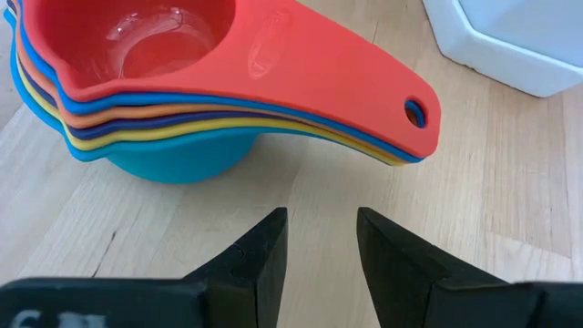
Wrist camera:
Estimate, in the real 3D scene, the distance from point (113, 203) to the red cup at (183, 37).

82 millimeters.

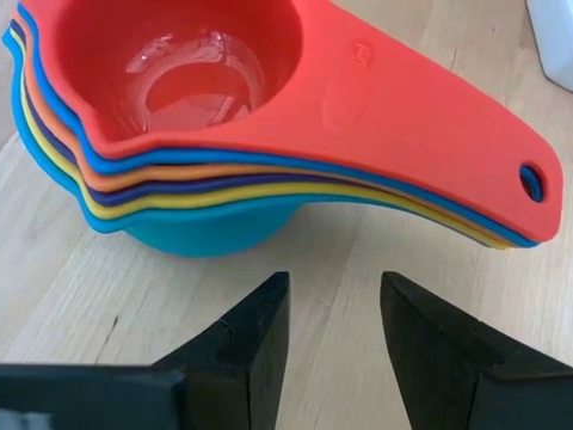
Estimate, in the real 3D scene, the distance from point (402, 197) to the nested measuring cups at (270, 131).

35 millimeters.

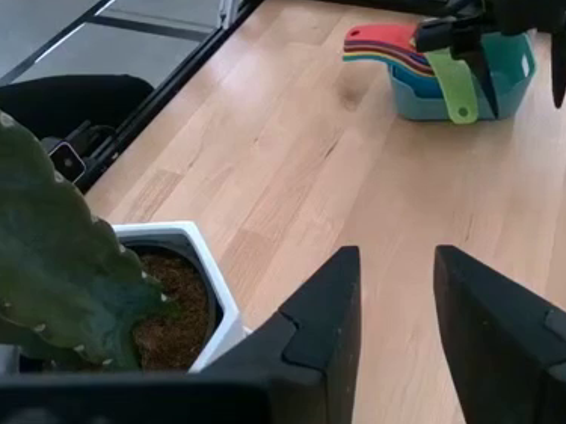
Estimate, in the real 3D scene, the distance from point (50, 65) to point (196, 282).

2315 millimeters.

